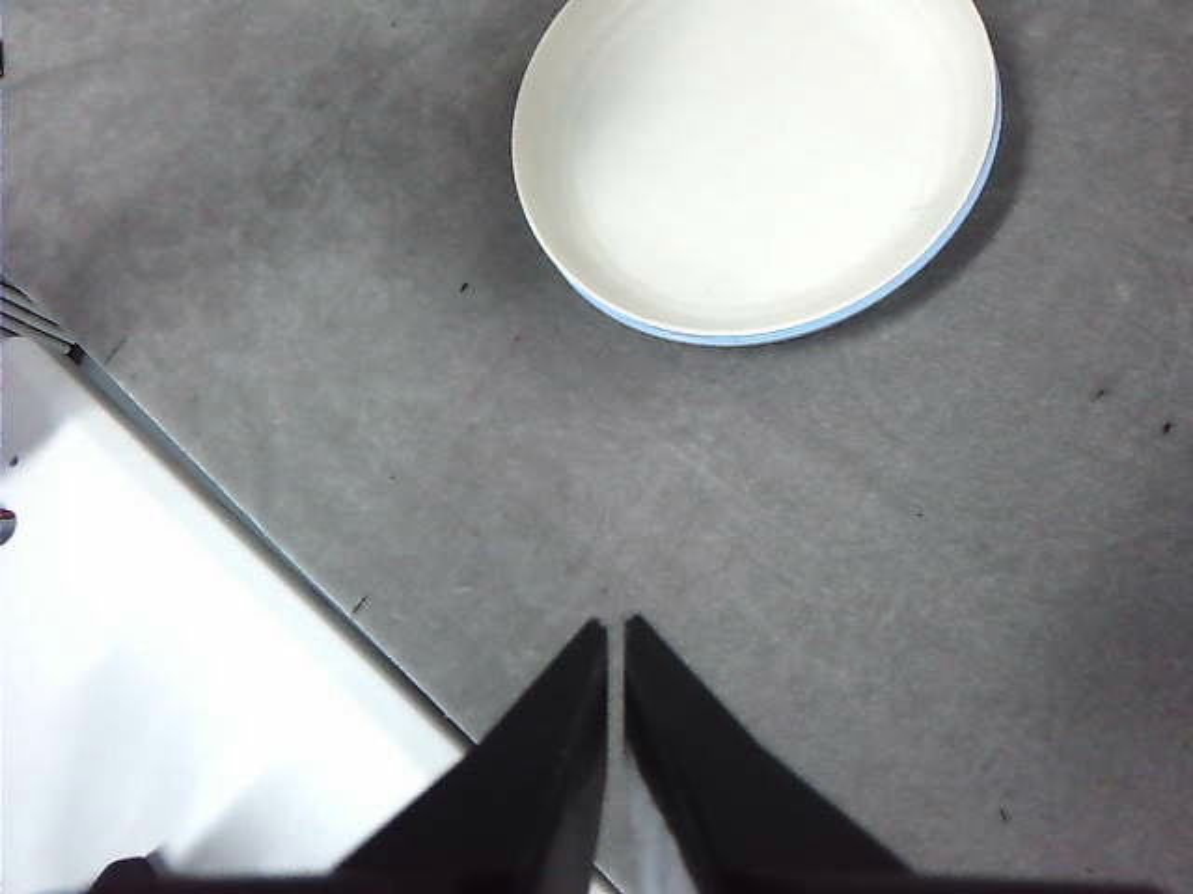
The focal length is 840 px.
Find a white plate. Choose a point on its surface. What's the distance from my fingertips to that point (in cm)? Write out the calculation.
Where the fingertips would meet: pixel (618, 646), depth ~ 12.3 cm
White plate: pixel (757, 159), depth ~ 37.4 cm
Forward = object depth - fingertip depth = 37.4 - 12.3 = 25.1 cm
Right of the fingertips ~ 6.4 cm
Down from the fingertips ~ -15.7 cm
Total distance = sqrt(forward**2 + right**2 + down**2) = sqrt(25.1**2 + 6.4**2 + (-15.7)**2) = 30.3 cm
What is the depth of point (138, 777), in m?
0.378
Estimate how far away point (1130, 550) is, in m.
0.293
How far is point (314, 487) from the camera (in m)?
0.401
